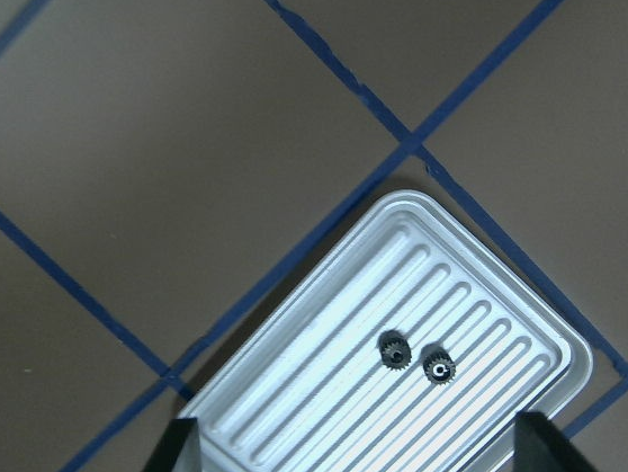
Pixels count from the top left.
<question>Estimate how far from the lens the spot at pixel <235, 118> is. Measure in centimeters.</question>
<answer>35.3 centimeters, roughly.</answer>
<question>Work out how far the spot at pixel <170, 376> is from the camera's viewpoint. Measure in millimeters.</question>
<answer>384 millimeters from the camera.</answer>
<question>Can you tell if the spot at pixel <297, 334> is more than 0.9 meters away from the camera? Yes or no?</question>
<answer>no</answer>
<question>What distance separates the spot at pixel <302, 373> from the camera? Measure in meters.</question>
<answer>Approximately 0.378 meters.</answer>
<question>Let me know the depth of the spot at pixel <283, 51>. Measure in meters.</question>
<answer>It's roughly 0.345 meters from the lens.</answer>
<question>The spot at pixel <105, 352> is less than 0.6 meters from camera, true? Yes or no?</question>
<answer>yes</answer>
